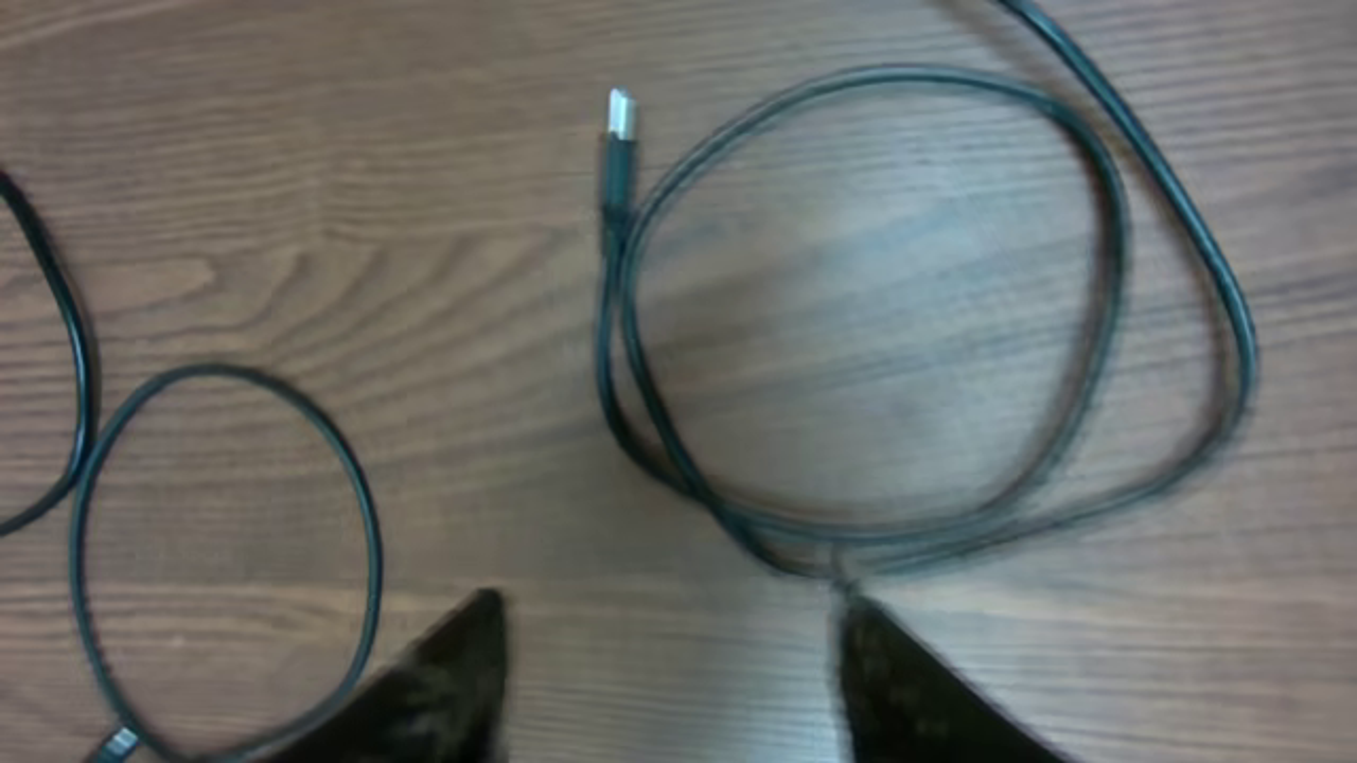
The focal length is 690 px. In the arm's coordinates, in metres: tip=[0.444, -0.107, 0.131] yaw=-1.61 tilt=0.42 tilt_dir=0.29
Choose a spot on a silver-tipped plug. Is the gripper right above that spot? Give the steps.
Silver-tipped plug: pixel (620, 98)
Going straight down, the gripper lands at: (736, 462)
Gap right in the picture ≈ -0.039 m
Gap up in the picture ≈ 0.119 m
Picture right, in the arm's axes = (cos(yaw), sin(yaw)) = (cos(-1.61), sin(-1.61)) = (-0.039, -0.999)
Picture up, in the arm's axes = (-sin(yaw), cos(yaw)) = (0.999, -0.039)
Move = gap right × picture right + gap up × picture up = -0.039 × (-0.039, -0.999) + 0.119 × (0.999, -0.039) = (0.120, 0.034) m
Goal = tip + move = (0.444, -0.107) + (0.120, 0.034) = (0.564, -0.073) m
Length of the move = √(0.120² + 0.034²) = 0.125 m
Lined up (within 0.02 m)? 0.125 ≥ 0.02, so no
